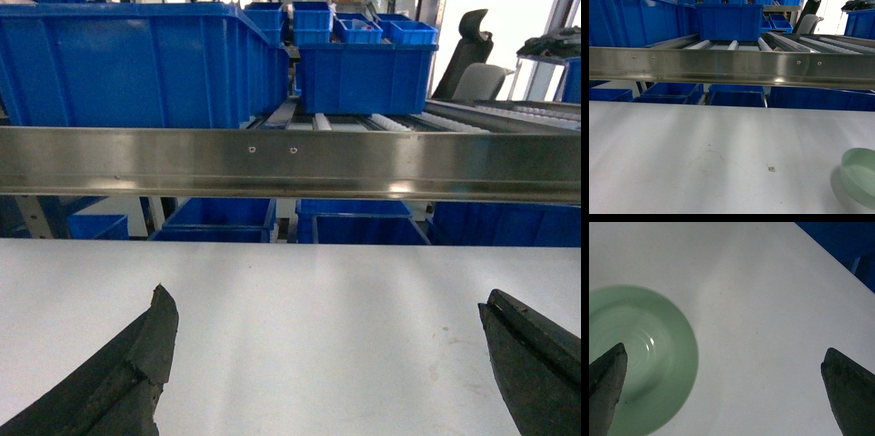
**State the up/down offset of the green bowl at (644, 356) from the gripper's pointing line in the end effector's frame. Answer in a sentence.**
Moving 4 inches down aligns it.

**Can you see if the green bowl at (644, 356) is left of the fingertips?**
yes

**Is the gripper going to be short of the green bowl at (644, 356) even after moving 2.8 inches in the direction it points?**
yes

